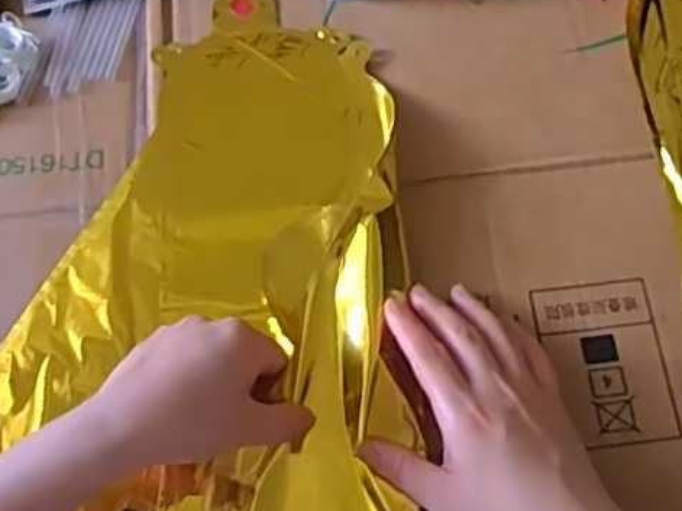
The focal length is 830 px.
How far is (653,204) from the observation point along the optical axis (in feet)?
1.586

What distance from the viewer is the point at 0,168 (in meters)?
0.505

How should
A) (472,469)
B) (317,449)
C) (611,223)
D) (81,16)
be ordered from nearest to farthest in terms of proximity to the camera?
1. (472,469)
2. (317,449)
3. (611,223)
4. (81,16)

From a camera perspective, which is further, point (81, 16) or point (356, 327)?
point (81, 16)

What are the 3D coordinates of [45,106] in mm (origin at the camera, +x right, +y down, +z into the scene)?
(-186, -94, 523)

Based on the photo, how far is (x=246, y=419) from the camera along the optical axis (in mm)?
398

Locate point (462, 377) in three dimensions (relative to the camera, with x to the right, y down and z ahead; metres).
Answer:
(0.059, 0.060, 0.402)

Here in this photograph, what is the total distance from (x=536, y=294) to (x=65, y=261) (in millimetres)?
270

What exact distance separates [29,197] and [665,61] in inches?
15.77

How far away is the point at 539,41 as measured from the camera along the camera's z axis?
1.752 feet

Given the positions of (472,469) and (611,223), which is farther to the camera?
(611,223)

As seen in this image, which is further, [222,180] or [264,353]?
[222,180]

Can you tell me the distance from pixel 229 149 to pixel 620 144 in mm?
236

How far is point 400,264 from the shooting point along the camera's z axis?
1.512 ft

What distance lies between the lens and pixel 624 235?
0.478m

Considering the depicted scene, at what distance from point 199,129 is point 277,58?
0.069 m

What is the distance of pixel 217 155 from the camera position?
19.78 inches

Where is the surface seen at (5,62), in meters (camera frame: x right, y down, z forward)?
(-0.211, -0.121, 0.524)

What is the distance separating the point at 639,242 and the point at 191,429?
0.898 ft

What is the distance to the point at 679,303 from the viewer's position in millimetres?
461

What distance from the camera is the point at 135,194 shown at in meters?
0.495

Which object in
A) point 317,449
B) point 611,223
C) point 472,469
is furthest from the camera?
point 611,223

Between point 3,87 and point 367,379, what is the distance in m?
0.295
